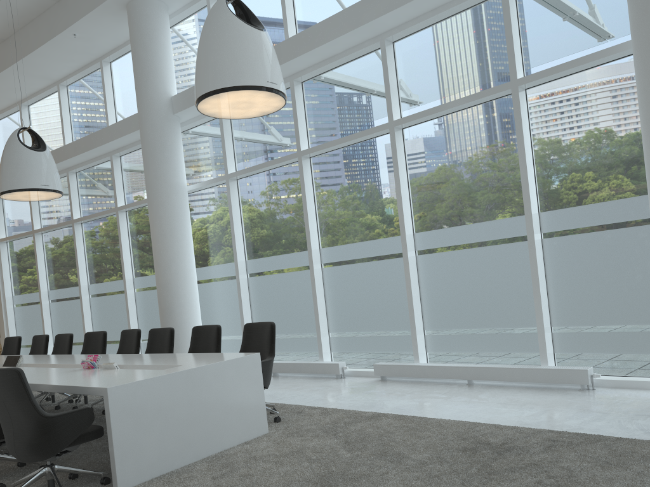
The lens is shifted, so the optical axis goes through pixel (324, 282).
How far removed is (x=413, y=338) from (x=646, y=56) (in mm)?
3822

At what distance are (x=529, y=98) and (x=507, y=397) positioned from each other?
313cm

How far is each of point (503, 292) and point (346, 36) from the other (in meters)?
3.63

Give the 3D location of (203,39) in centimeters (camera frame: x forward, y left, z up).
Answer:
(518, 112, 224)

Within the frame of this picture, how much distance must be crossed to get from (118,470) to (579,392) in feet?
13.6

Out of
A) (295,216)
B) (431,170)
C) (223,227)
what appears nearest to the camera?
(431,170)

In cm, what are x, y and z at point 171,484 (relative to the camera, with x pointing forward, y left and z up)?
(395, 108, -142)

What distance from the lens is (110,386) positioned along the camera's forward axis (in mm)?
3939

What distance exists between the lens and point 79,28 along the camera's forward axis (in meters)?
9.78

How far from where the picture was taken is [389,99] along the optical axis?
695 centimetres

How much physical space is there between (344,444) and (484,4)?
4.96 m

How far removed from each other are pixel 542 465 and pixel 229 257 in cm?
671

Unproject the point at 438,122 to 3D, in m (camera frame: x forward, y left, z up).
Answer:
(6.70, -1.35, 1.91)

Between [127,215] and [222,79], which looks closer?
[222,79]

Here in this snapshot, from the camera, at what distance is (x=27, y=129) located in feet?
28.1

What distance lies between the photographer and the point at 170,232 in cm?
900

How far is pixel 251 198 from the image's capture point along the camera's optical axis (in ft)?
29.3

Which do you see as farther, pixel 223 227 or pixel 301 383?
pixel 223 227

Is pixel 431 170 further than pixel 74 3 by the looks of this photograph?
No

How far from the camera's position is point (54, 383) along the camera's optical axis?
4404 millimetres

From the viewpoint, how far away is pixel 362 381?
7186 millimetres

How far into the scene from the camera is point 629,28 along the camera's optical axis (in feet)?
17.2

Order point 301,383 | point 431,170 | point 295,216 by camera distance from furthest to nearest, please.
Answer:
point 295,216 > point 301,383 > point 431,170
